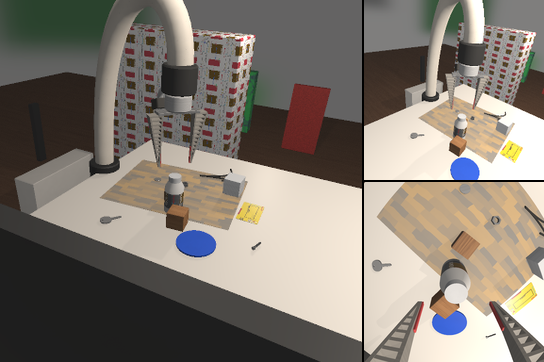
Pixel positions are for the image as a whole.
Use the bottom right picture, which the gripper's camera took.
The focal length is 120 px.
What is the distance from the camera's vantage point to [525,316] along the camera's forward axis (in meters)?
0.30

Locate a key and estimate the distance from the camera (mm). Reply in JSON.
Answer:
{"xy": [379, 265], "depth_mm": 230}

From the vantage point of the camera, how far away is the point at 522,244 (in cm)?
23.1

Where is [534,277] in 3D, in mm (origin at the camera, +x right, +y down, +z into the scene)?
(197, 13, 258)

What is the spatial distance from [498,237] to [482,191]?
9.5 centimetres

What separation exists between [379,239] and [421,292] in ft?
0.47

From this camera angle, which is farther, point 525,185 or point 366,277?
point 366,277

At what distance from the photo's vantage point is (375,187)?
0.18 meters

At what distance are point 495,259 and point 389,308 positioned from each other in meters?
0.27

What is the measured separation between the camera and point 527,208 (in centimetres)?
20.0

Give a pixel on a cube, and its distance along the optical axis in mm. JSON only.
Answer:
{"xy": [465, 245], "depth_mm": 195}

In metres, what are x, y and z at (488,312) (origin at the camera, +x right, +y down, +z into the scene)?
(0.085, 0.098, 0.284)

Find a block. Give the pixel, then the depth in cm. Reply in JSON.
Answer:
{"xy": [442, 305], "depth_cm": 22.4}

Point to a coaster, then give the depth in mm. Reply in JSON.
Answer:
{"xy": [450, 323], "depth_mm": 286}

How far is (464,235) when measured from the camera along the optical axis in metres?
0.19

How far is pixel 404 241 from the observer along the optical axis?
22.0 cm

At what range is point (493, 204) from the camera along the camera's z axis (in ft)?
0.67

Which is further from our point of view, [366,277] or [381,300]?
[381,300]

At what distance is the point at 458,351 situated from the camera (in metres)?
0.34

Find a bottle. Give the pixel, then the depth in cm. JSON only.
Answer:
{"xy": [454, 281], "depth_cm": 15.5}

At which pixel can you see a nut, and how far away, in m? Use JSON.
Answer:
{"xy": [498, 219], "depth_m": 0.208}

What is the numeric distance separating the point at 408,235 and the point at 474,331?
0.28m

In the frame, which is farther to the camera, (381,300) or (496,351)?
(496,351)
